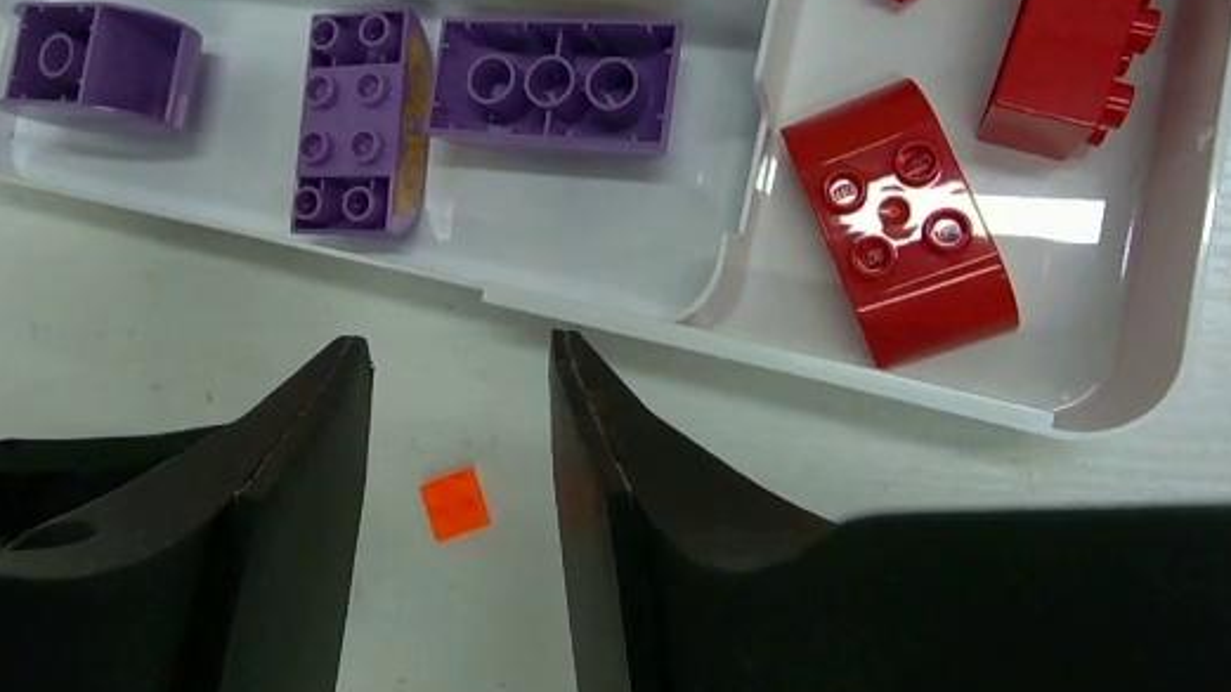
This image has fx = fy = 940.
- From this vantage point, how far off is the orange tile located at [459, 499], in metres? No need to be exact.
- That's 0.25 metres.
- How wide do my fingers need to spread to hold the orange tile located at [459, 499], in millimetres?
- Around 17 millimetres across.
